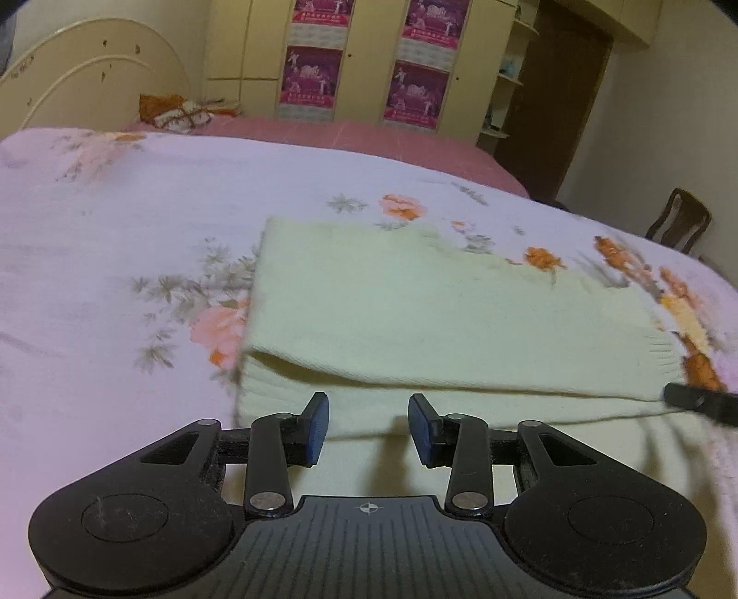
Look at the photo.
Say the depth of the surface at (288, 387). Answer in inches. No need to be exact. 7
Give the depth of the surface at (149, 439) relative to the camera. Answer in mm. 140
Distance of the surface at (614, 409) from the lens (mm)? 197
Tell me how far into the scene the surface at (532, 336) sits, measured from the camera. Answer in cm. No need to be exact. 23
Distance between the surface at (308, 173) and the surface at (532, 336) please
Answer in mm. 310
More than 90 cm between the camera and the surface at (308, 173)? No
